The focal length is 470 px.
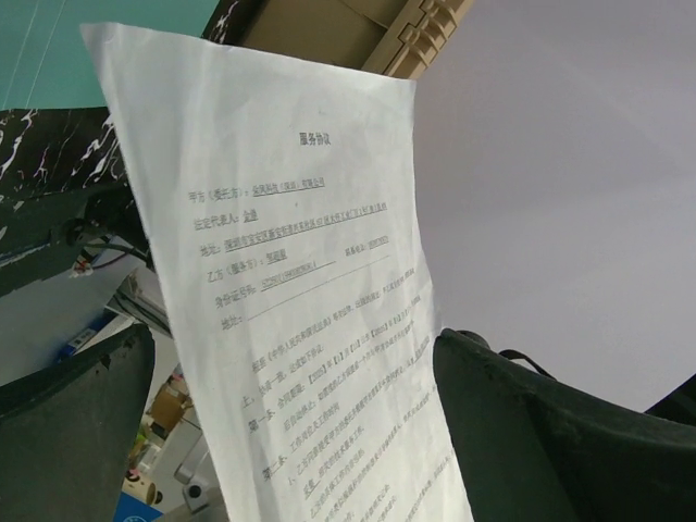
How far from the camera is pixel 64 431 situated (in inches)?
3.14

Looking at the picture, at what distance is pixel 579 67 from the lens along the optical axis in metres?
0.81

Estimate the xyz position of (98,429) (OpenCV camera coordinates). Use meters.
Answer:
(-0.053, 0.035, 0.093)

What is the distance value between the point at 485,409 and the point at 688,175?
0.93 meters

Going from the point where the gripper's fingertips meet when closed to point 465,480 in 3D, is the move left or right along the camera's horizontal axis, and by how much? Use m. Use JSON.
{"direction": "right", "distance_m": 0.047}

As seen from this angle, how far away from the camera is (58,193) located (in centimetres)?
40.6

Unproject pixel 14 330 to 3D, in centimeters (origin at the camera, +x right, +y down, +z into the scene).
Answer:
(-38.8, 8.0, 50.6)

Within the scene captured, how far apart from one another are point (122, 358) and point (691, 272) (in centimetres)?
100.2

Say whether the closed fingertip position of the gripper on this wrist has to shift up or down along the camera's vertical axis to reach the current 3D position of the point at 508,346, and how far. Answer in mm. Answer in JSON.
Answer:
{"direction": "down", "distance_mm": 141}

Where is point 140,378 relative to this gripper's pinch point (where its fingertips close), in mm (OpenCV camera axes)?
(-37, 12, -29)

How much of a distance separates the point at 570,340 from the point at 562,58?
494mm

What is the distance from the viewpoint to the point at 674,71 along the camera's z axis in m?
0.80

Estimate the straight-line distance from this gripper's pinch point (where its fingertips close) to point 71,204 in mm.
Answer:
402

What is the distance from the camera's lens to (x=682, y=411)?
1999mm

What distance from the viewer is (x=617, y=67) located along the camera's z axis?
0.81 metres

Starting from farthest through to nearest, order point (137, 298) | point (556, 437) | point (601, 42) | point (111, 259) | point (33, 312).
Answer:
1. point (137, 298)
2. point (601, 42)
3. point (111, 259)
4. point (33, 312)
5. point (556, 437)

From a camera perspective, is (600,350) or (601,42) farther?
(600,350)

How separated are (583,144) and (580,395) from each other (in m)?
0.85

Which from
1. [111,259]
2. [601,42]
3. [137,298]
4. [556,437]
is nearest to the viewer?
[556,437]

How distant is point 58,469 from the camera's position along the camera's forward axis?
0.08 metres

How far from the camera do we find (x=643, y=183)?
84.2cm

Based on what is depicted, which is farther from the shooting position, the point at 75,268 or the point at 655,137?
the point at 655,137

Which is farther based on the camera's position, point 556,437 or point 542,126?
point 542,126

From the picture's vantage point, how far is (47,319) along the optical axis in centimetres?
58.9

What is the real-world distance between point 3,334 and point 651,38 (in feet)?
3.33

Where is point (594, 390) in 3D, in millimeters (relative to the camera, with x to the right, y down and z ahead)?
(461, 245, 930)

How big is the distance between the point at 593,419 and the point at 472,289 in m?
0.84
